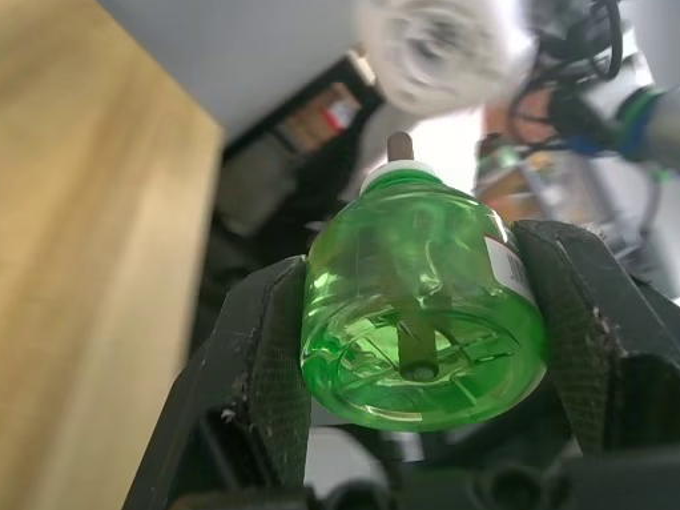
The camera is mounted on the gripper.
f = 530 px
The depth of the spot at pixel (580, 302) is 2.7 inches.
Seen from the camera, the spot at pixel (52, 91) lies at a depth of 14.5 inches.
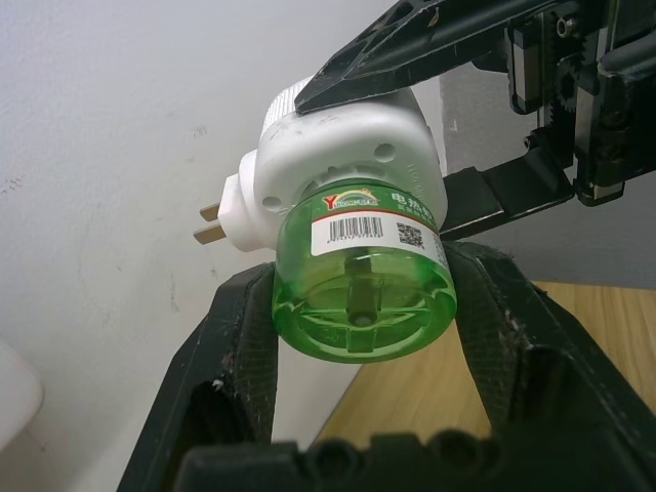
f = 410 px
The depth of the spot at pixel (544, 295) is 2.9 inches.
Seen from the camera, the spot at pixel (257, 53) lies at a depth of 12.1 inches.
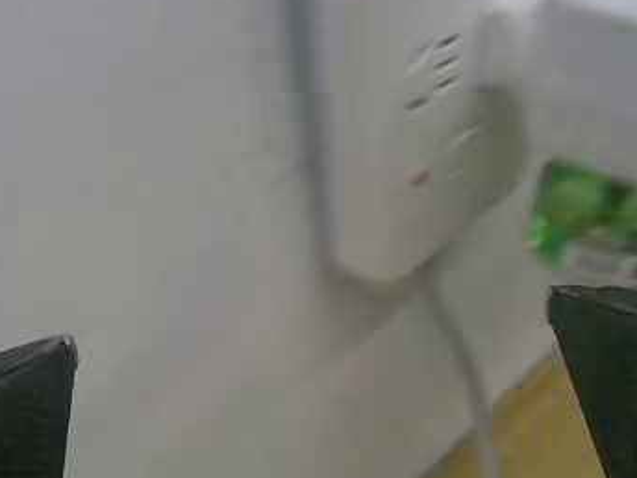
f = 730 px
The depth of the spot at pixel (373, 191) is 9.4 inches.
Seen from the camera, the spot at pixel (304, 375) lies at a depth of 10.9 inches.
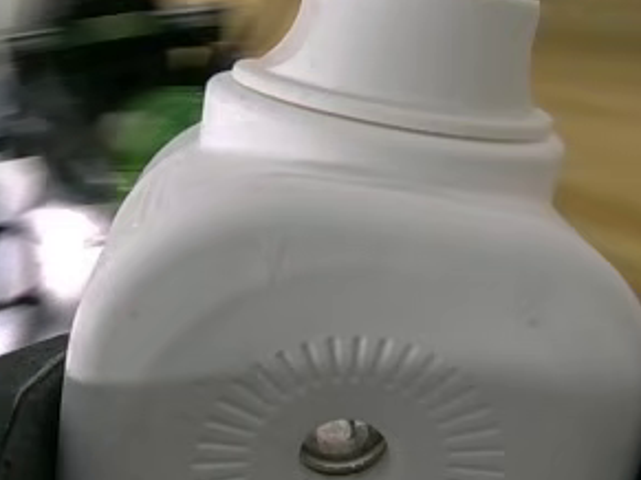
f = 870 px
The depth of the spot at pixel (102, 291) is 3.0 inches.
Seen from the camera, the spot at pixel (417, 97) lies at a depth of 3.1 inches.
